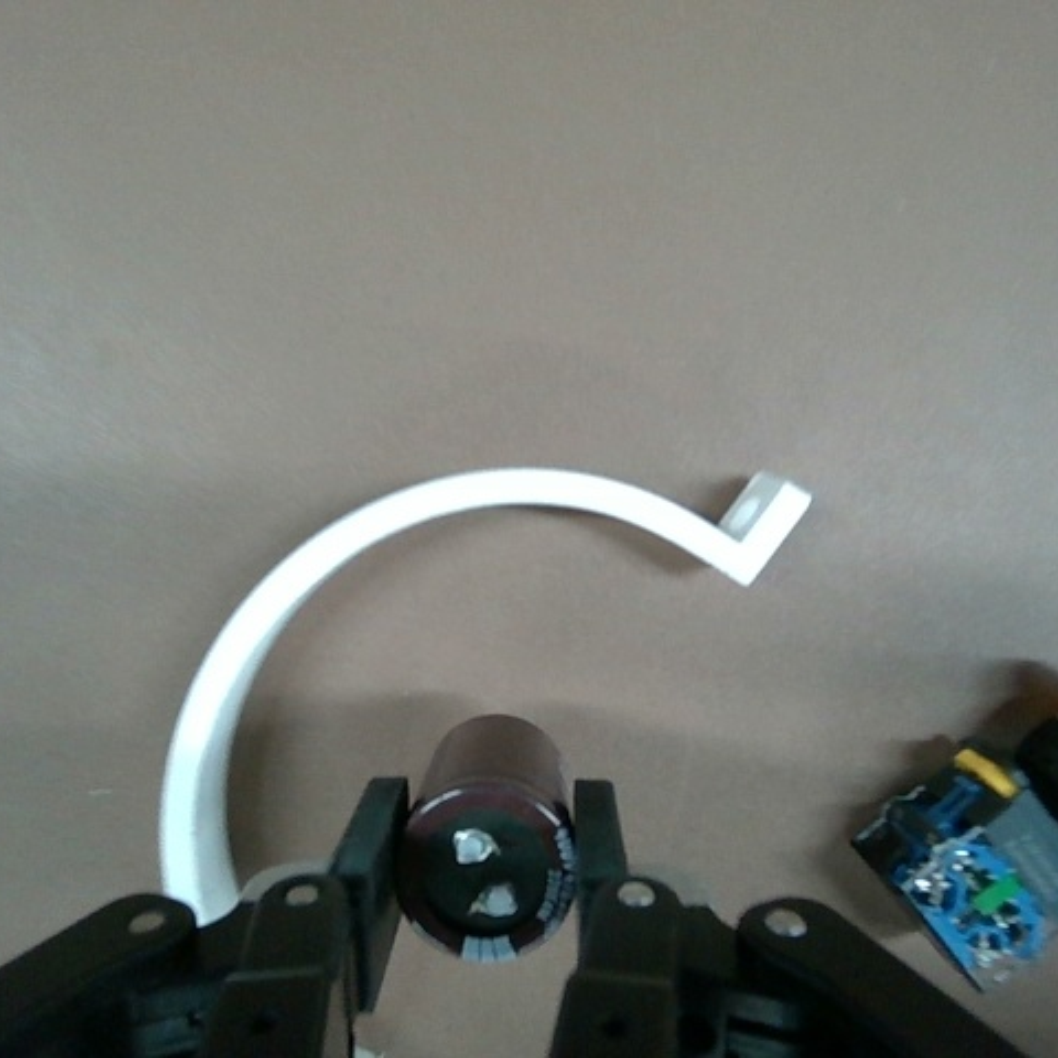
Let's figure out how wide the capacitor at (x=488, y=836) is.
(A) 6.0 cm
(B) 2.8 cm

B

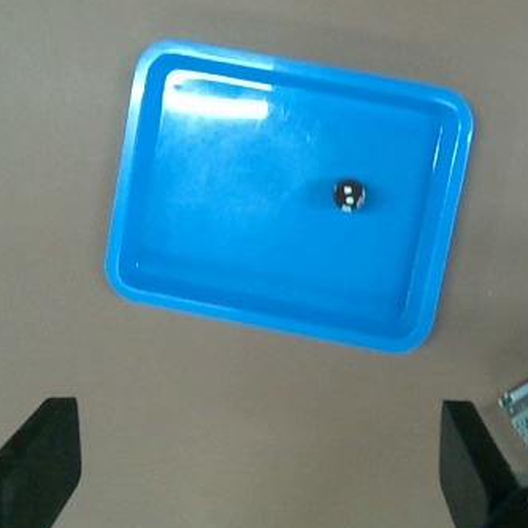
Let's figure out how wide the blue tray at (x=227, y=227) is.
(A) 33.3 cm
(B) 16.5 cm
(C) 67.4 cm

A

